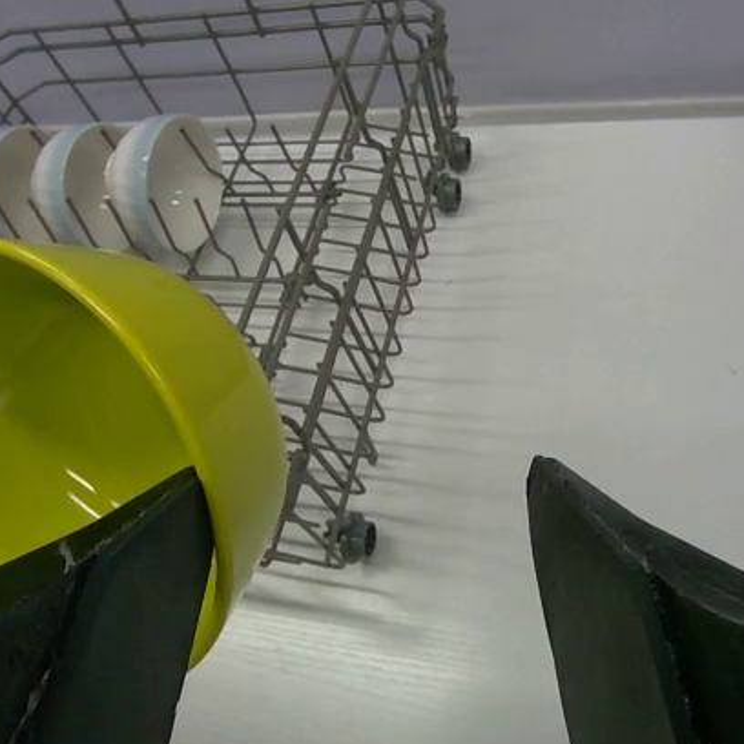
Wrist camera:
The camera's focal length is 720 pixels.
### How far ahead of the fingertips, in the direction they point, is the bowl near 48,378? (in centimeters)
Still 5.0 centimeters.

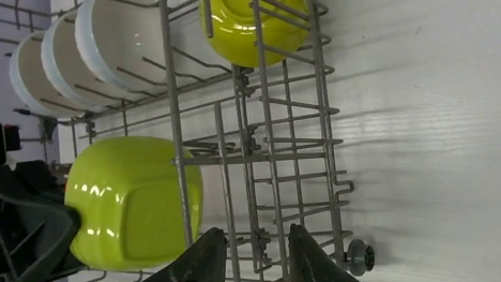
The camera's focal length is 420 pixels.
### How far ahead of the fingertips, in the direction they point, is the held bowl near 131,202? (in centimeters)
Still 8.2 centimeters.

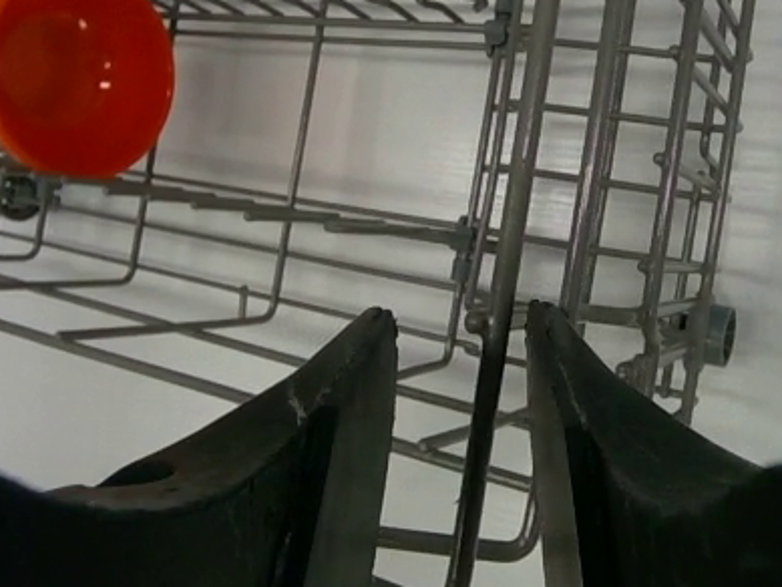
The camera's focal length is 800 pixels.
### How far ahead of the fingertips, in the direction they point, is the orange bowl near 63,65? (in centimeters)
Still 25.6 centimeters.

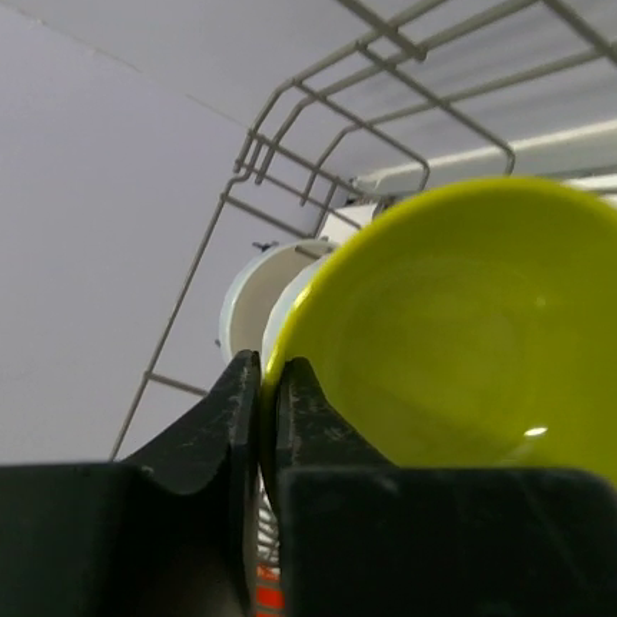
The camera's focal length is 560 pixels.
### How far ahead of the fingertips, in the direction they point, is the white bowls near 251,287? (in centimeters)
Still 14.1 centimeters.

